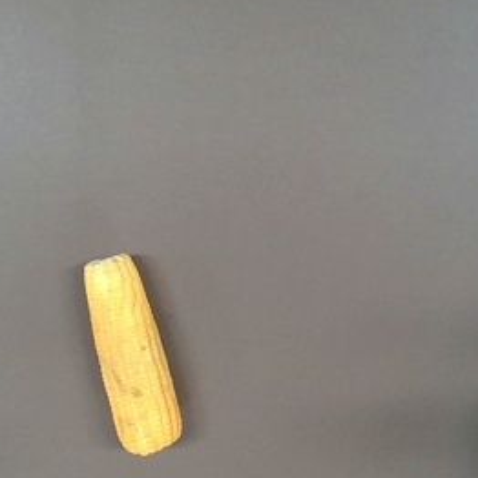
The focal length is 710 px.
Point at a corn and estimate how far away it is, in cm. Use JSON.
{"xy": [134, 362], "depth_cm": 52.0}
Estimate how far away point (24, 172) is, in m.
0.54
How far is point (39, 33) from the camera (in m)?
0.52
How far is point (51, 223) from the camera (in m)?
0.55
